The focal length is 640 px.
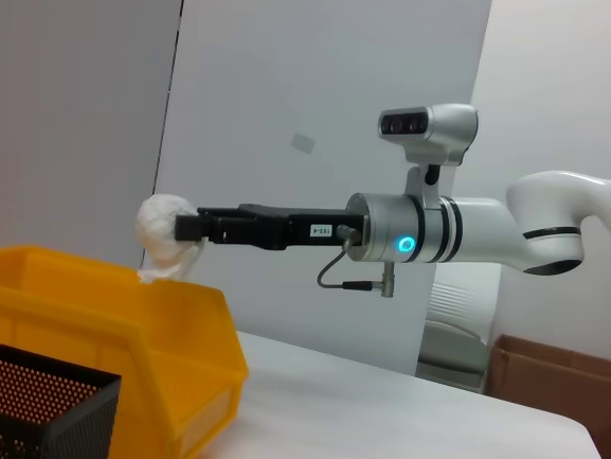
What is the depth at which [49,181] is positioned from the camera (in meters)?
0.674

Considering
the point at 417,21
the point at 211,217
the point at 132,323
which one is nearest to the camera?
the point at 132,323

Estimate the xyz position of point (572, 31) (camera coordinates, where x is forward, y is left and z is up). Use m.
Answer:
(2.584, -1.046, 0.778)

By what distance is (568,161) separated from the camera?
2651 mm

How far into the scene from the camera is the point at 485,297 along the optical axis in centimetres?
266.4

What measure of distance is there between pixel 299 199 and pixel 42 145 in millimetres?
334

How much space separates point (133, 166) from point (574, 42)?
2.267 meters

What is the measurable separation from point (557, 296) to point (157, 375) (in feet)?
8.634

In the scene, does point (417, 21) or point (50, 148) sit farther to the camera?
point (417, 21)

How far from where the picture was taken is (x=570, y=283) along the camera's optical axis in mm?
2737

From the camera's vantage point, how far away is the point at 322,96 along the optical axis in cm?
84.4

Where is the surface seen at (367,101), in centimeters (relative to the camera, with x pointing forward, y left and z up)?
(83.4, -8.0, 16.5)

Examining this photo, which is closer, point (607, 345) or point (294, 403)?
point (294, 403)

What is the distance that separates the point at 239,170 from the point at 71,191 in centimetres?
23.7

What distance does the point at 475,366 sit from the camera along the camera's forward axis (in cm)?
247.7

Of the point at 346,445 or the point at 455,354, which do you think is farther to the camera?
the point at 455,354

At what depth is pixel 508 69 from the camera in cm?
264.8

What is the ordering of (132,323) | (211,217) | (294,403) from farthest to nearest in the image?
(294,403), (211,217), (132,323)

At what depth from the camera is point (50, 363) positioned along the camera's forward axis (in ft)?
1.101

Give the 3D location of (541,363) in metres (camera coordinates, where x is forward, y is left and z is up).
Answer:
(2.413, -0.870, -0.493)

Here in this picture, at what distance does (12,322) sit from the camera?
410 millimetres

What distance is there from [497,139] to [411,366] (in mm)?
2027

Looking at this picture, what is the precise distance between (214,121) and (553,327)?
90.62 inches
